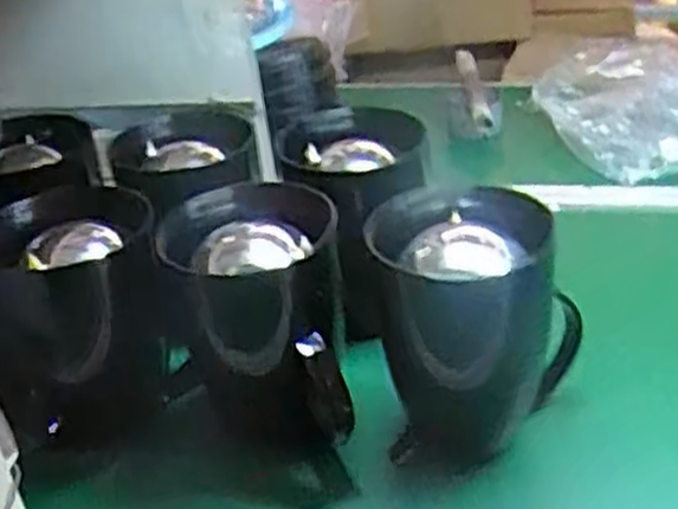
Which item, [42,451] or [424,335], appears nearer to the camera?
[424,335]

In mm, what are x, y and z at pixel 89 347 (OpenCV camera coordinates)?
(-201, 75, 737)

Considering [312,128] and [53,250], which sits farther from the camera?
[312,128]

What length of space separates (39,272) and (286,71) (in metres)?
0.53

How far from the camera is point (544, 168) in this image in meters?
1.29

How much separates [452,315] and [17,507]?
0.34 metres

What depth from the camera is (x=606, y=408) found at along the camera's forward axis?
71.7 centimetres

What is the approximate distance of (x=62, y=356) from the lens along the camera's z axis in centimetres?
74.2

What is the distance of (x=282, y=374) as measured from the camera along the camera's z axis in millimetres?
726

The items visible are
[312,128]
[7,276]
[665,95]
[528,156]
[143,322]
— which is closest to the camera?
[7,276]

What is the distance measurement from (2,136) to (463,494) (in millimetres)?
566

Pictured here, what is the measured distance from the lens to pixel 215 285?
0.68 meters

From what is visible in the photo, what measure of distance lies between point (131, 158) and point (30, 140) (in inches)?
4.26

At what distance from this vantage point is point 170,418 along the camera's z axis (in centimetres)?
75.8

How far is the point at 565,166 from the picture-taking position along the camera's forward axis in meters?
1.28

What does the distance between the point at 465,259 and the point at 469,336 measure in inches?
2.34

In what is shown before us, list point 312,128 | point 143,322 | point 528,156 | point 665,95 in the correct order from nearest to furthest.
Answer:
point 143,322, point 312,128, point 665,95, point 528,156

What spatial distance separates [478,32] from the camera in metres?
1.78

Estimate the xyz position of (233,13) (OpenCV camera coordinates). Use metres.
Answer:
(-0.125, -0.287, 1.078)

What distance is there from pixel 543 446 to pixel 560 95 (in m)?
0.67

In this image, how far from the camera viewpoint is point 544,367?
674 millimetres

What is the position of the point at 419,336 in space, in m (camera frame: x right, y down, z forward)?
(0.059, 0.061, 0.660)

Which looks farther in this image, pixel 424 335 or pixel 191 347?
pixel 191 347
